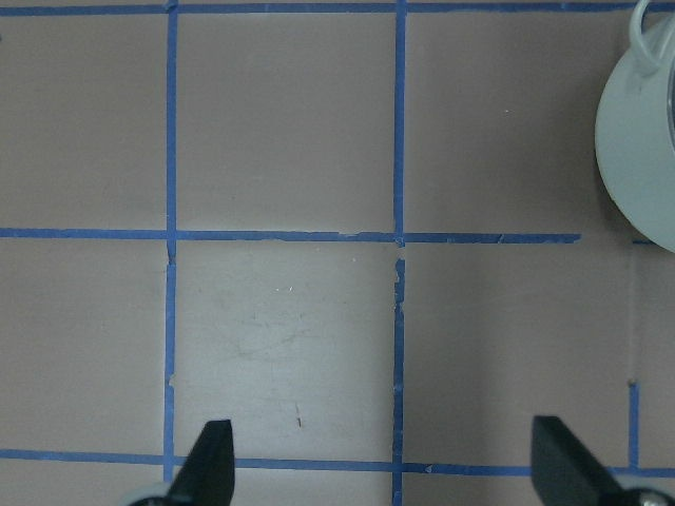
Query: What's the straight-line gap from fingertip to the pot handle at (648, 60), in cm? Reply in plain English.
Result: The distance separating the pot handle at (648, 60) from the fingertips is 40.8 cm.
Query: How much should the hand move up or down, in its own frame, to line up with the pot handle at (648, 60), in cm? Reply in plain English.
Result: The up/down offset of the pot handle at (648, 60) from the tool axis, in the tool frame, is 19.3 cm up.
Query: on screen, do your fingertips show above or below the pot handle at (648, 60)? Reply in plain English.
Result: In the 2D image, the fingertips are below the pot handle at (648, 60).
